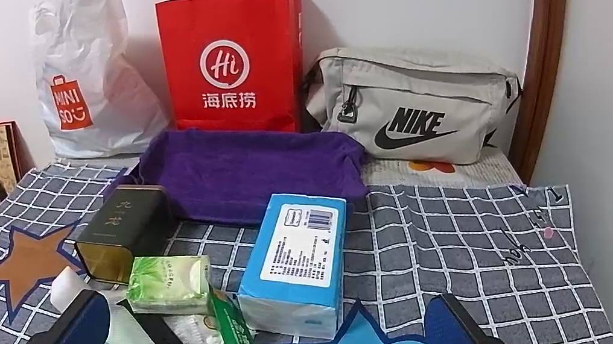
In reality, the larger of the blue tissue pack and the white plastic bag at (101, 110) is the white plastic bag.
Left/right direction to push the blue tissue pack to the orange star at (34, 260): left.
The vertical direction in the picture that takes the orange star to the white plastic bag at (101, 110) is up.
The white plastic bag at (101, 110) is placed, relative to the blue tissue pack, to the left in this shot.
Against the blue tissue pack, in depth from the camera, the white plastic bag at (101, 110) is farther.
